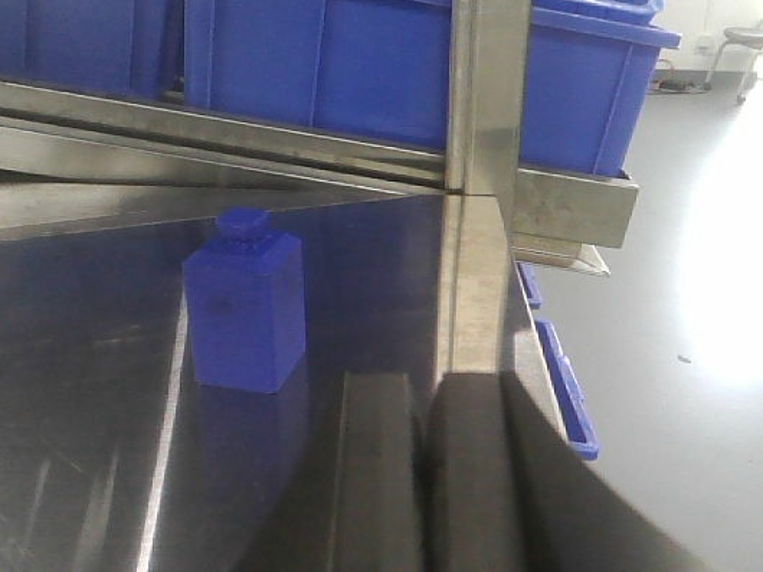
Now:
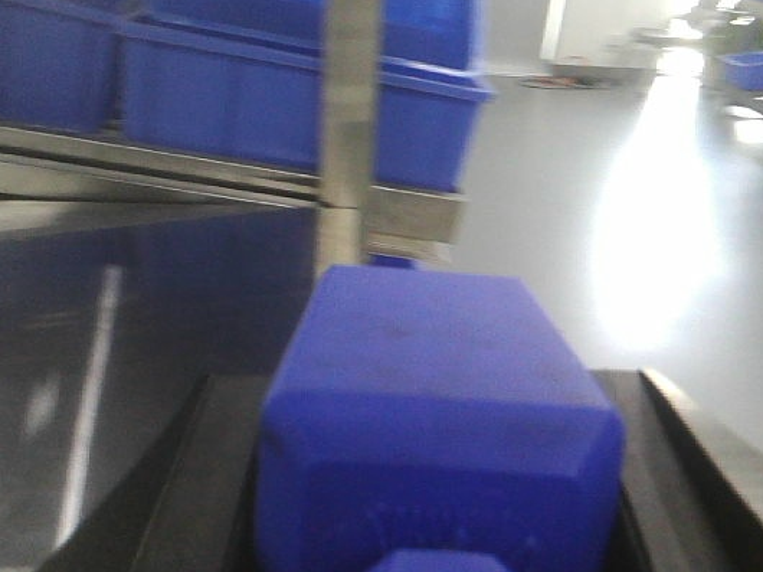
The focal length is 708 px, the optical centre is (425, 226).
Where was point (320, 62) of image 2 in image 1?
out of view
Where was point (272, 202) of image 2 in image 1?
[381, 188]
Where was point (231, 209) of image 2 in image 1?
[326, 196]
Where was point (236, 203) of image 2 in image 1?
[335, 189]
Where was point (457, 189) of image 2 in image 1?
[625, 174]
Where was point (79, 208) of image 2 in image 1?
[135, 194]
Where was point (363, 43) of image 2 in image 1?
out of view
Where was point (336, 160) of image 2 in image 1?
[472, 121]
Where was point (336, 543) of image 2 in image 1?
out of view
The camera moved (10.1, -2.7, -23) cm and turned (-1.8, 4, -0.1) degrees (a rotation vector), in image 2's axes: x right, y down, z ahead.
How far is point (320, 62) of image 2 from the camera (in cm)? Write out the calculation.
In image 1: out of view, so can't triangulate
Depth ≈ 84.3 cm
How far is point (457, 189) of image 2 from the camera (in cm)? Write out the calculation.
In image 1: (625, 174)
Lens distortion: small
Corrected for the turn = (625, 174) rotated by (1.8, -4, 0.1) degrees = (573, 153)
Shift in x = 573 − 457 = 116 px
Pixels from centre = 573 − 425 = 148 px
Depth = (focal length × move right − pixels from centre × move ahead) / shift = (708 × 10.1 − 148 × (-23)) / 116 = (7150.8 − (-3404)) / 116 = 10554.8 / 116 = 91.0 cm
